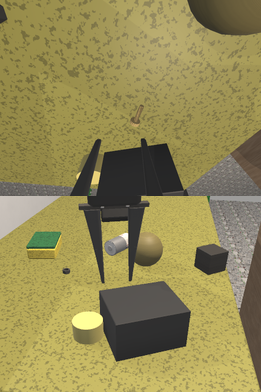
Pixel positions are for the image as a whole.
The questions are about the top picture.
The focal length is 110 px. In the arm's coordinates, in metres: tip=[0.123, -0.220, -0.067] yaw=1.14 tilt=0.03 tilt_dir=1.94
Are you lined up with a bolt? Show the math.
Bolt: pixel (135, 120)
Spot straight below the gripper: (121, 118)
Error right in the picture ~ 0.016 m
Error up in the picture ~ 0.003 m
Picture right, in the arm's axes = (cos(yaw), sin(yaw)) = (cos(1.14), sin(1.14)) = (0.418, 0.909)
Picture up, in the arm's axes = (-sin(yaw), cos(yaw)) = (-0.909, 0.418)
Move = error right * picture right + error up * picture up = 0.016 * (0.418, 0.909) + 0.003 * (-0.909, 0.418) = (0.004, 0.016) m
Goal = tip + move = (0.123, -0.220) + (0.004, 0.016) = (0.127, -0.204) m
Length of the move = sqrt(0.004**2 + 0.016**2) = 0.016 m
Lined up (within 0.02 m)? 0.016 < 0.02, so yes
